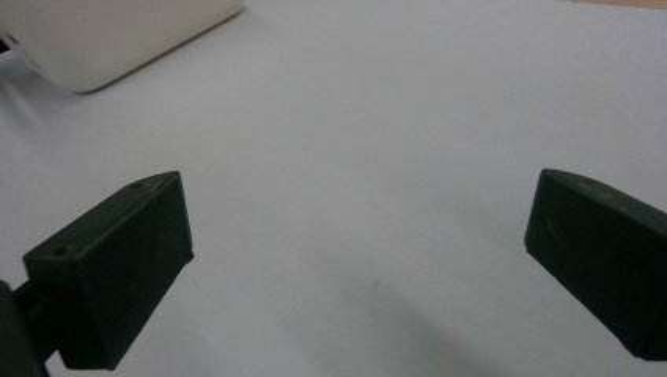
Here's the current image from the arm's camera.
<question>Depth reading at the spot at pixel [403, 36]?</question>
<answer>32.0 centimetres</answer>
<question>Can you tell how far the spot at pixel [195, 263] is from the camera?</question>
<answer>18.3 centimetres</answer>
<question>depth of the spot at pixel [656, 164]</question>
<answer>17.8 centimetres</answer>
<question>How much distance lies between the spot at pixel [243, 209] and the spot at pixel [537, 349], point to point?</question>
<answer>15.9 centimetres</answer>
<question>Which is more close to camera, the spot at pixel [504, 66] or the spot at pixel [537, 349]?</question>
<answer>The spot at pixel [537, 349]</answer>
